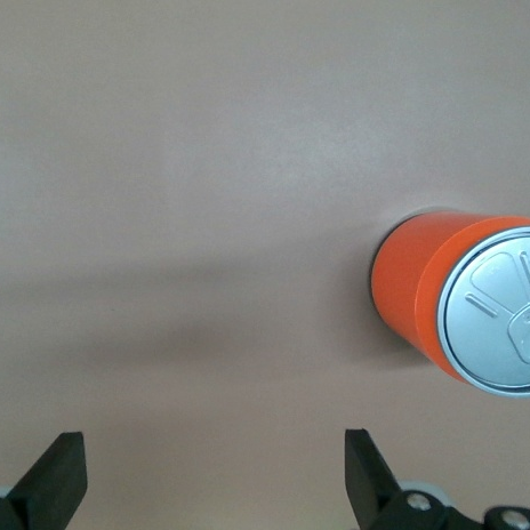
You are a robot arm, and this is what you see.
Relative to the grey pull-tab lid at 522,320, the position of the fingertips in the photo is lower.
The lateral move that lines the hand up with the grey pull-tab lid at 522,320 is 273 millimeters right.
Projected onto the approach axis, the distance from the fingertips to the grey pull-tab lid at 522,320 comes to 245 millimeters.
